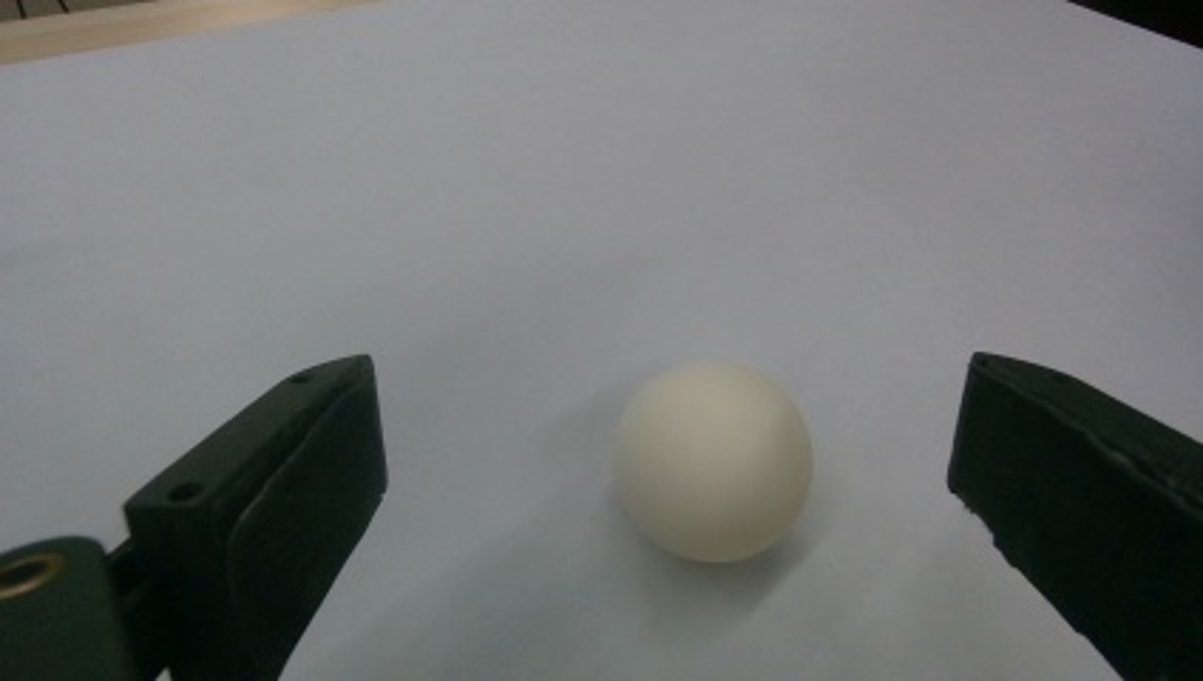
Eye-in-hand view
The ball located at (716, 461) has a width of 3.8 cm.
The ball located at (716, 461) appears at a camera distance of 11.1 cm.
